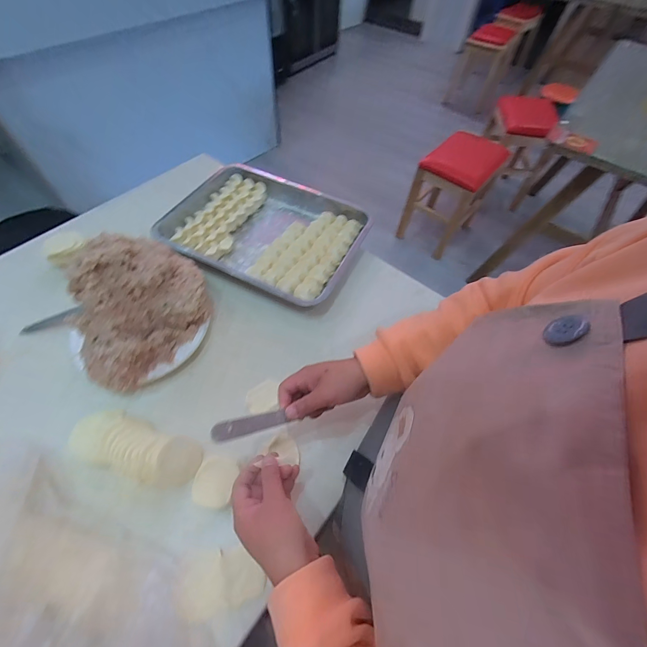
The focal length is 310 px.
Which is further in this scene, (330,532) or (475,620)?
(330,532)

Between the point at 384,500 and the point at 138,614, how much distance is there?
295 millimetres

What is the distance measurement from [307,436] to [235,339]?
0.21 metres

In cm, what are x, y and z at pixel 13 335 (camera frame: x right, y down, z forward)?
(-53.6, 2.0, 52.4)

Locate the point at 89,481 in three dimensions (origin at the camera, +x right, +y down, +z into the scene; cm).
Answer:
(-30.6, 20.6, 40.0)

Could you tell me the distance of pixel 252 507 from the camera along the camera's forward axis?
1.072 feet

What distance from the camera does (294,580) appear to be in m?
0.27

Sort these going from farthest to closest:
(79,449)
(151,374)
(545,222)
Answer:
(545,222) → (151,374) → (79,449)

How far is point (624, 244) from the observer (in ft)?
0.73

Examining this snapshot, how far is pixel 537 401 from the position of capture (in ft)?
0.58

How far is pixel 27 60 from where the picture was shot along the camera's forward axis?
1.27m

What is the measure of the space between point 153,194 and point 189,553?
0.78 m

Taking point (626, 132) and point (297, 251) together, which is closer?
point (297, 251)

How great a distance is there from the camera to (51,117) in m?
1.46

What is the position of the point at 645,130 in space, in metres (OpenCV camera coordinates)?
(1.256, -0.755, 1.195)

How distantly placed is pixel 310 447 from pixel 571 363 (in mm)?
355

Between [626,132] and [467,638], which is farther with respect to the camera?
[626,132]

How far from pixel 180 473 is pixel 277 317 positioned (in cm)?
28.4

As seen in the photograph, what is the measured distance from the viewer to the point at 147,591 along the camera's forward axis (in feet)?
1.09

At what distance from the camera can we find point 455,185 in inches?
57.75

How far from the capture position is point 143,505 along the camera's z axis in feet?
1.32

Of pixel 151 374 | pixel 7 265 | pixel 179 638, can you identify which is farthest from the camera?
pixel 7 265

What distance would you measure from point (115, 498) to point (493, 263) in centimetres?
154.2
